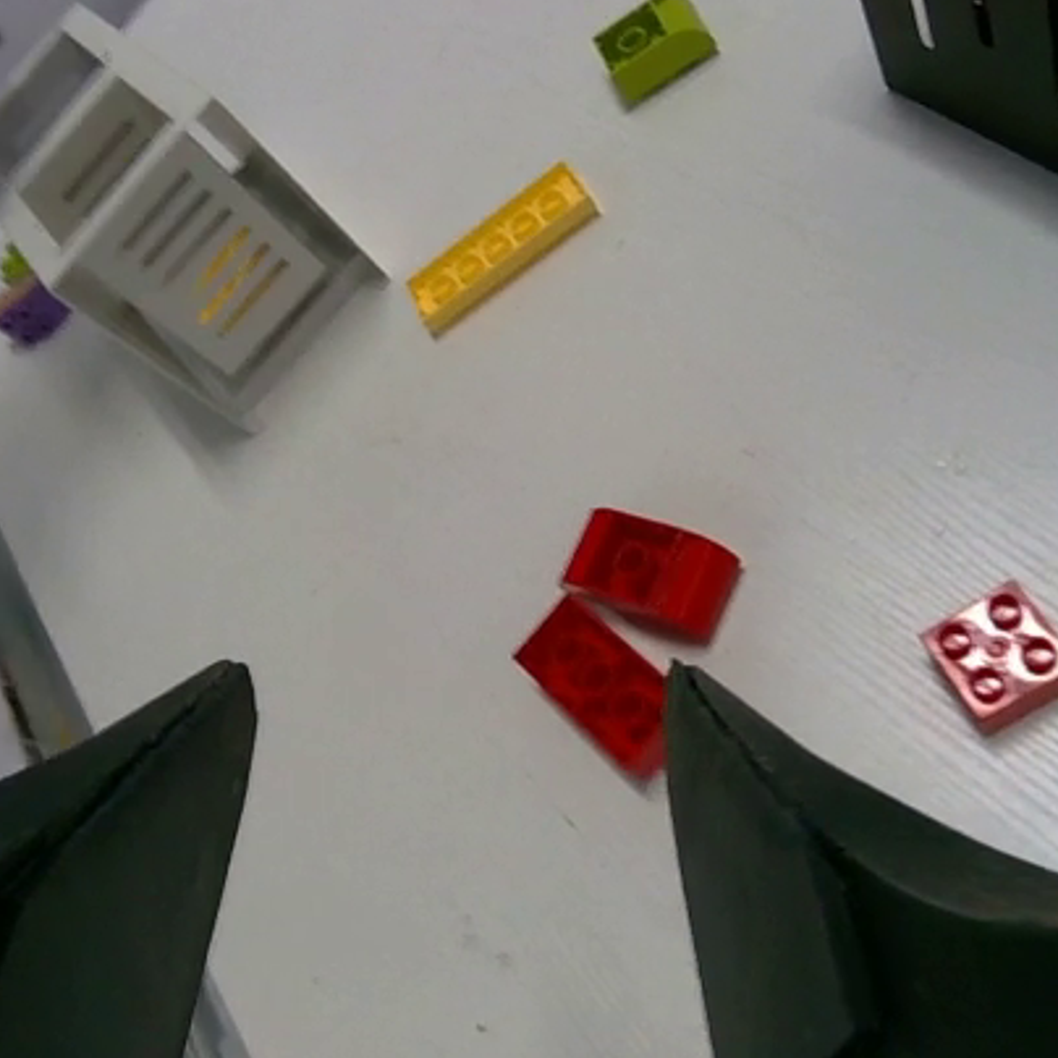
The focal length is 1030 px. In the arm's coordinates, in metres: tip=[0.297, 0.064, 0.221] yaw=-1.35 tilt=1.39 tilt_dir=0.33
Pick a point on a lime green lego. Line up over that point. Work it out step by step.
Lime green lego: pixel (661, 37)
Spot straight below the gripper: (814, 908)
Offset right in the image ~ -0.010 m
Offset up in the image ~ 0.370 m
Image right, in the arm's axes = (cos(yaw), sin(yaw)) = (cos(-1.35), sin(-1.35)) = (0.219, -0.976)
Image up, in the arm's axes = (-sin(yaw), cos(yaw)) = (0.976, 0.219)
Move = offset right * image right + offset up * image up = -0.010 * (0.219, -0.976) + 0.370 * (0.976, 0.219) = (0.359, 0.091) m
New position = tip + move = (0.297, 0.064) + (0.359, 0.091) = (0.656, 0.155) m
Length of the move = sqrt(0.359**2 + 0.091**2) = 0.370 m
Lined up already (within 0.02 m)? 0.370 >= 0.02, so no
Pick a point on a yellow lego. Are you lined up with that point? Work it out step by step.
Yellow lego: pixel (556, 205)
Spot straight below the gripper: (814, 908)
Offset right in the image ~ -0.071 m
Offset up in the image ~ 0.310 m
Image right, in the arm's axes = (cos(yaw), sin(yaw)) = (cos(-1.35), sin(-1.35)) = (0.219, -0.976)
Image up, in the arm's axes = (-sin(yaw), cos(yaw)) = (0.976, 0.219)
Move = offset right * image right + offset up * image up = -0.071 * (0.219, -0.976) + 0.310 * (0.976, 0.219) = (0.287, 0.137) m
New position = tip + move = (0.297, 0.064) + (0.287, 0.137) = (0.584, 0.201) m
Length of the move = sqrt(0.287**2 + 0.137**2) = 0.318 m
Lined up (within 0.02 m)? 0.318 >= 0.02, so no
